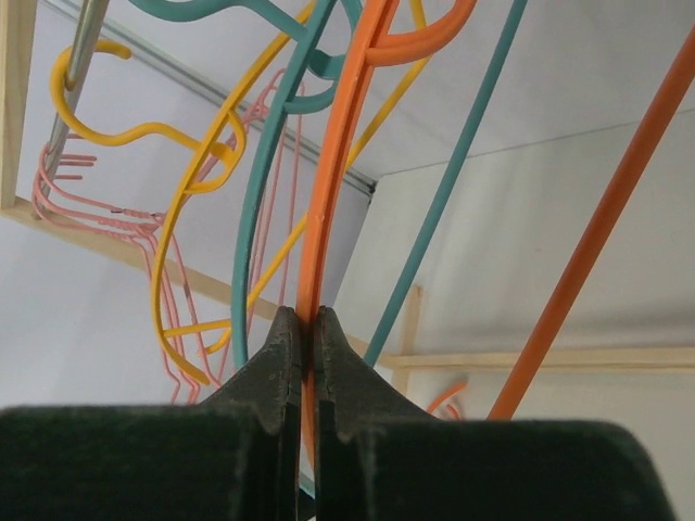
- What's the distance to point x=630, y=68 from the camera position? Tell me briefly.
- The estimated depth of point x=630, y=68 from the camera is 53.0cm.
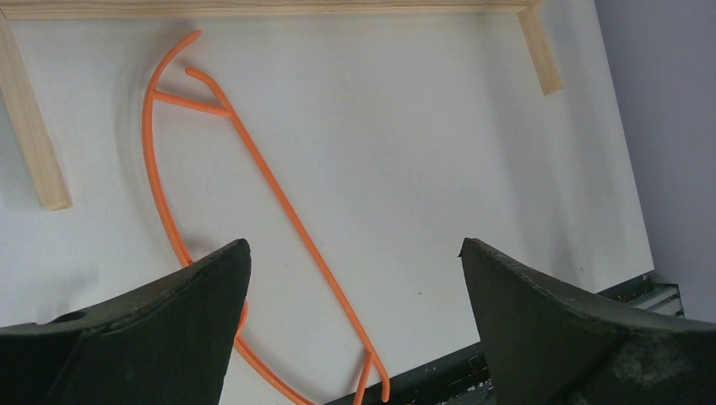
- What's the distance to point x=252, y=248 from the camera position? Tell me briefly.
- The estimated depth of point x=252, y=248 from the camera is 29.9cm.
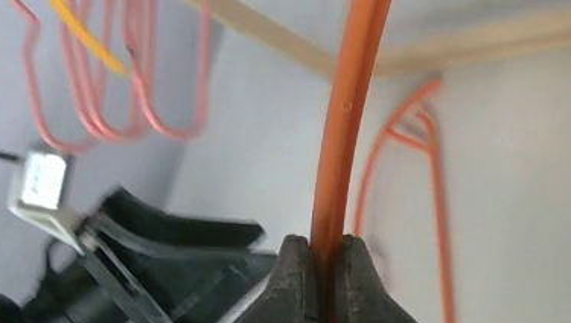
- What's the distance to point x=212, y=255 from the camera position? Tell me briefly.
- The estimated depth of point x=212, y=255 from the camera is 43.3cm.
